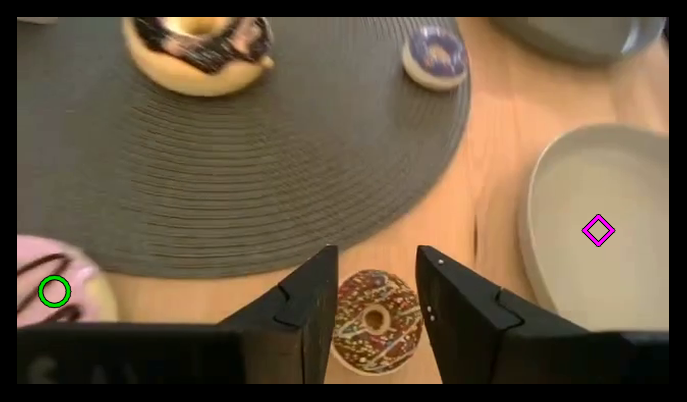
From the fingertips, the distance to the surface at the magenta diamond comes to 20 cm.
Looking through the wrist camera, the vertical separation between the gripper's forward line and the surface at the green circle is 2 cm down.
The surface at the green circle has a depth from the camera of 13 cm.
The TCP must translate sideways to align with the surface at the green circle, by 13 cm left.
